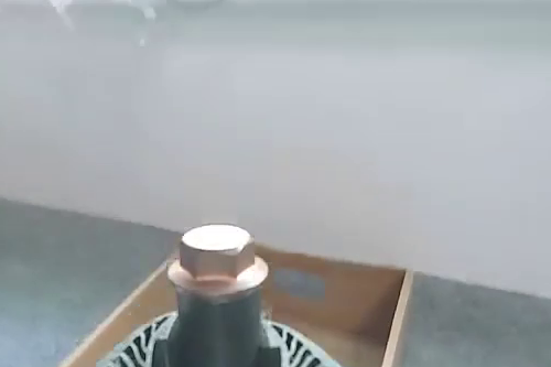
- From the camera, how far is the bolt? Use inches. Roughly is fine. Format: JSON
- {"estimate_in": 4}
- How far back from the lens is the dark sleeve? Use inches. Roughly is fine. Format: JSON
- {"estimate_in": 4}
